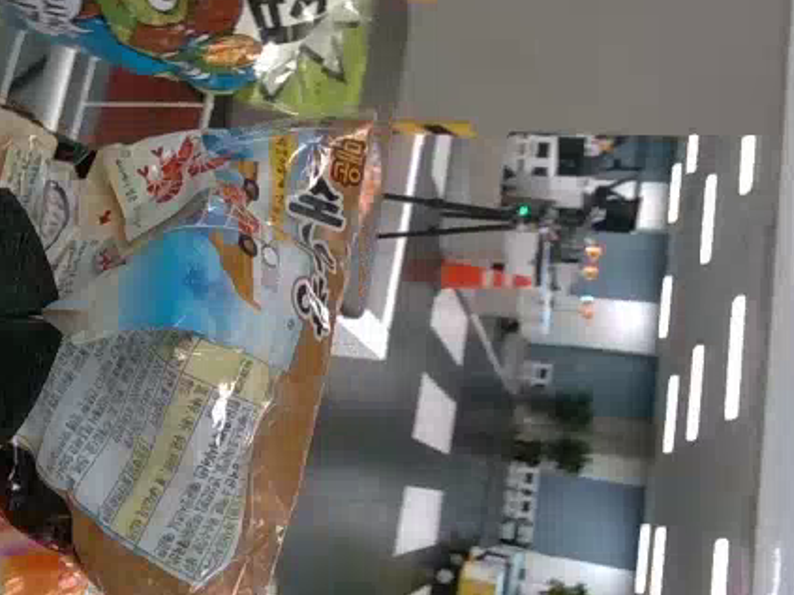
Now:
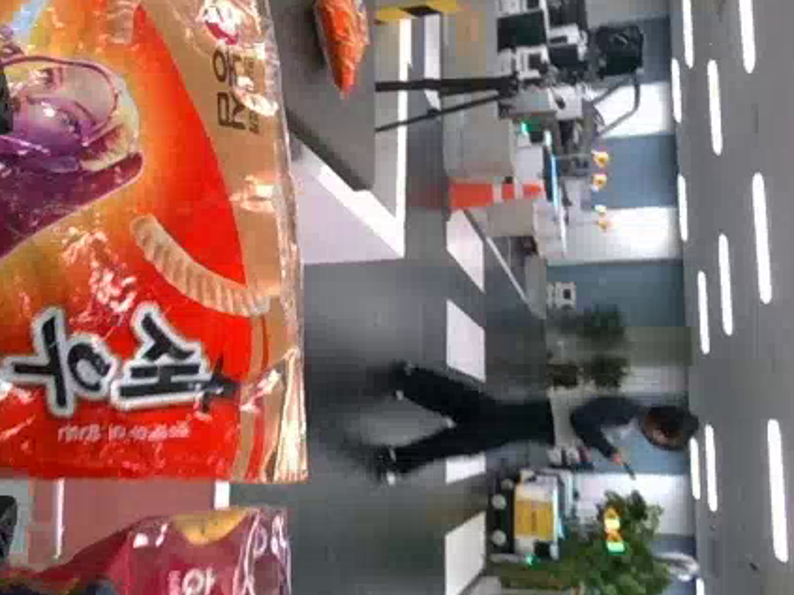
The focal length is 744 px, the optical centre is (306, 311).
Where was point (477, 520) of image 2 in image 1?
[421, 594]
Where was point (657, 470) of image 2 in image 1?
[606, 561]
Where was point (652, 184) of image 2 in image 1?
[639, 281]
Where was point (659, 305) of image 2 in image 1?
[630, 396]
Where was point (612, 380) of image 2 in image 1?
[574, 464]
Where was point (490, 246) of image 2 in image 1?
[474, 322]
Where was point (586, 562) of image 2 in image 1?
out of view
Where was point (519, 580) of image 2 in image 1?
out of view
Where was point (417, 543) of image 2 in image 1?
out of view
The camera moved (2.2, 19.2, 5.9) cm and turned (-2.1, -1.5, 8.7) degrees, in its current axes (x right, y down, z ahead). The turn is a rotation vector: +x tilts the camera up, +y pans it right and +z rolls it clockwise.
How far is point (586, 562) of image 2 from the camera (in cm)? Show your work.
In image 1: out of view, so can't triangulate
Estimated depth ≈ 628.7 cm
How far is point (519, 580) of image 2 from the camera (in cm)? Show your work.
In image 1: out of view, so can't triangulate
Estimated depth ≈ 621.5 cm
